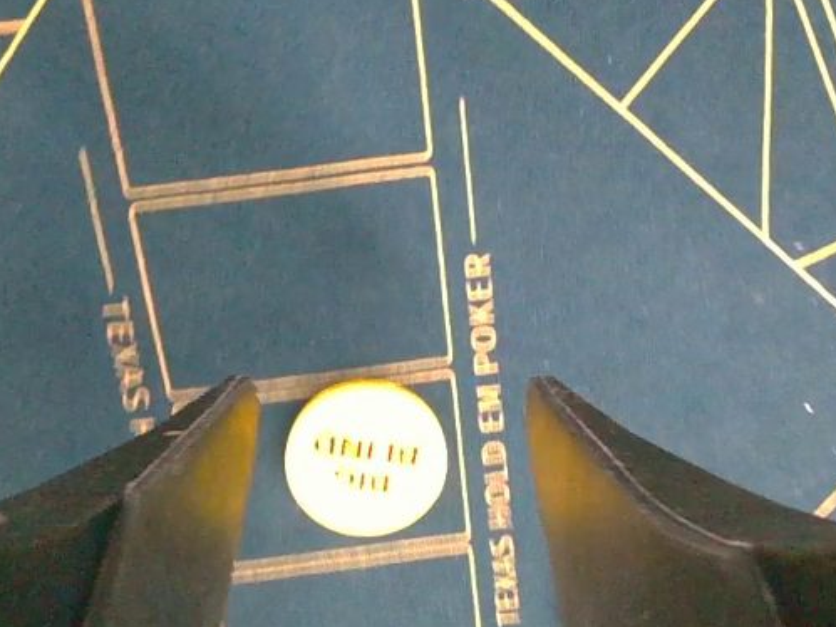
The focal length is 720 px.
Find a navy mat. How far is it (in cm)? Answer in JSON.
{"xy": [263, 51], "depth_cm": 19.8}
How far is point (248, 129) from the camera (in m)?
0.20
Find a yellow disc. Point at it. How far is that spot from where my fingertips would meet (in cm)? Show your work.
Where the fingertips would meet: at (394, 383), depth ≈ 14.9 cm
Yellow disc: at (367, 458), depth ≈ 22.5 cm
Forward = object depth − fingertip depth = 22.5 − 14.9 = 7.6 cm
Right of the fingertips ≈ -1.0 cm
Down from the fingertips ≈ 3.3 cm
Distance = √(forward² + right² + down²) = √(7.6² + (-1.0)² + 3.3²) = 8.3 cm
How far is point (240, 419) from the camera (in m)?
0.13
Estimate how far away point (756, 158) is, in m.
0.21
